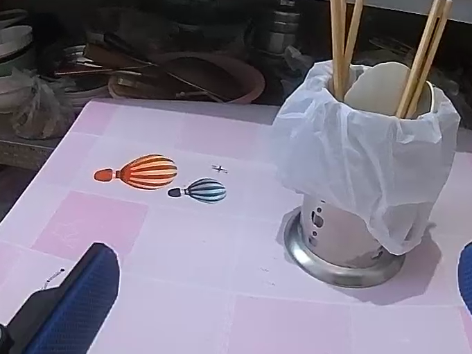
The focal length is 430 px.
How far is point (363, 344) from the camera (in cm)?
30.5
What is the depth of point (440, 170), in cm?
30.0
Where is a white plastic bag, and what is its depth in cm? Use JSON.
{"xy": [381, 168], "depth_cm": 29.1}
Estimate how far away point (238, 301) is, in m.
0.33
